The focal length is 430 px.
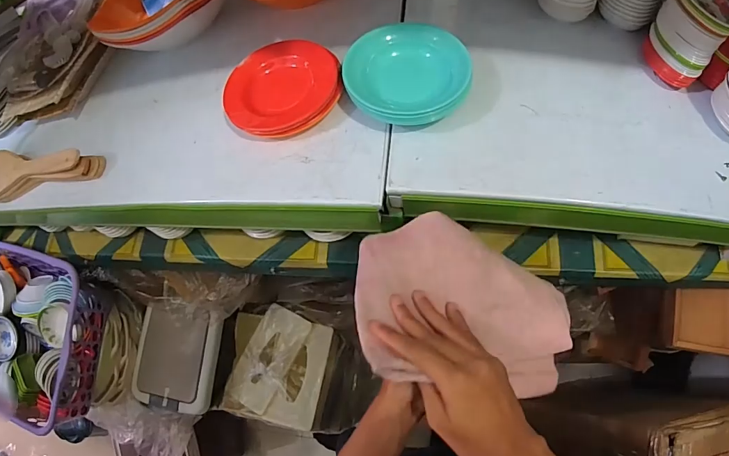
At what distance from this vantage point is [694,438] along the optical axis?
0.394 meters

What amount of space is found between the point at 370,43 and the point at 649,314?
75.4 centimetres

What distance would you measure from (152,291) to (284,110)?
56.6 cm

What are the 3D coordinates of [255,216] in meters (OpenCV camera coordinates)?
(-0.129, -0.014, 0.496)

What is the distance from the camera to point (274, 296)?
85.0 centimetres

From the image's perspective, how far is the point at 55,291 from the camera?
623 mm

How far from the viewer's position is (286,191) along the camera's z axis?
1.546 feet

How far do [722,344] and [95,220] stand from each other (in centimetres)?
115.2

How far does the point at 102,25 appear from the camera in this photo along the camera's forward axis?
51.5 centimetres

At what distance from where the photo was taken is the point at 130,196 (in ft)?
1.631

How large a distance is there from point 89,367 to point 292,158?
57.2cm

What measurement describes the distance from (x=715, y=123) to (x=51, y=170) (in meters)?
0.942

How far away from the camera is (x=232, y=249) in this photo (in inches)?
23.54

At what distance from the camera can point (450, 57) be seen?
451 mm

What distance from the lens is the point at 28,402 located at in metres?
0.601

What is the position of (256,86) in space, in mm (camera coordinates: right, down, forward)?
(-131, -174, 492)

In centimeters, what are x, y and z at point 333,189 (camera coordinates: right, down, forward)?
(-3.3, -4.2, 46.5)

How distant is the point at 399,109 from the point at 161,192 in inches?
12.03
